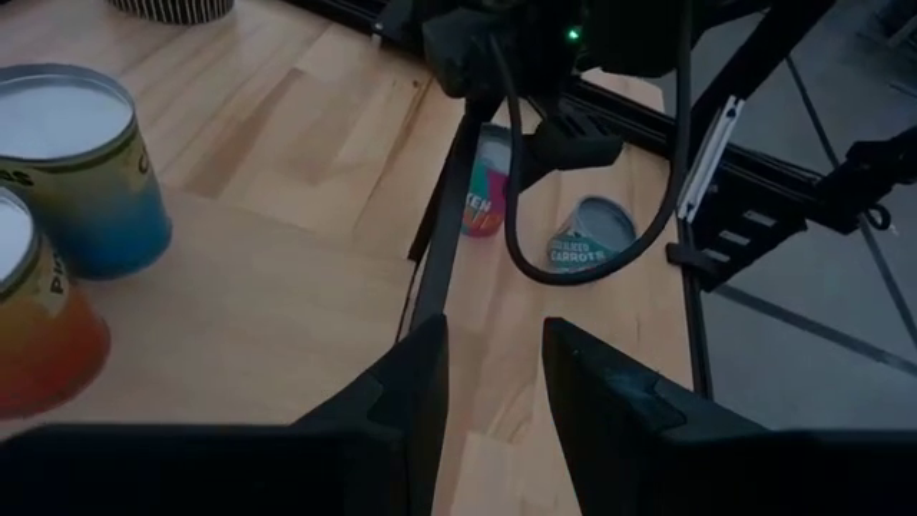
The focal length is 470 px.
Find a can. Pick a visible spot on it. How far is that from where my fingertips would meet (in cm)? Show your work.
Where the fingertips would meet: at (504, 343), depth ~ 11.0 cm
Can: at (75, 158), depth ~ 20.6 cm
Ahead = object depth - fingertip depth = 20.6 - 11.0 = 9.6 cm
Right of the fingertips ~ -18.4 cm
Down from the fingertips ~ -6.6 cm
Total distance = sqrt(ahead**2 + right**2 + down**2) = sqrt(9.6**2 + (-18.4)**2 + (-6.6)**2) = 21.8 cm
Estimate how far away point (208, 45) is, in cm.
48.9
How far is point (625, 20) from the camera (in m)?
0.226
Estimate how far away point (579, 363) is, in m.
0.084
